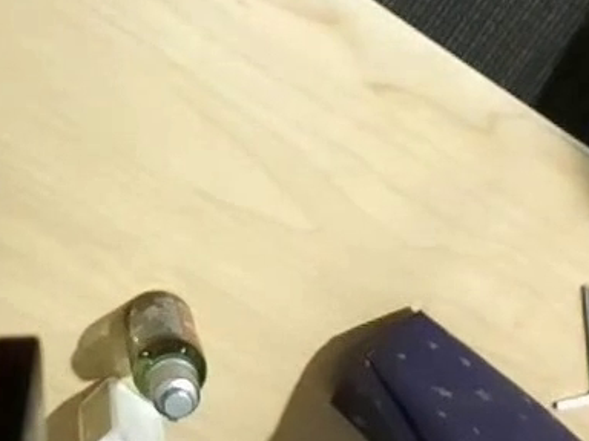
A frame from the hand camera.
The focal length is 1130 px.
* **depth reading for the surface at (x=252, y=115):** 46 centimetres.
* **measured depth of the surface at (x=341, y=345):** 50 centimetres.
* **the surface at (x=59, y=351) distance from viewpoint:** 48 centimetres.
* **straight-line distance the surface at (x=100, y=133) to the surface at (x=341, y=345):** 14 centimetres.
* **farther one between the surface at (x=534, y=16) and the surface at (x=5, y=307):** The surface at (x=534, y=16).
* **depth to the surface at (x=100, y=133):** 45 centimetres.
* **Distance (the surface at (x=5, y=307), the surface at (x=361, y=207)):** 16 centimetres.
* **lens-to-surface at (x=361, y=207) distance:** 48 centimetres.
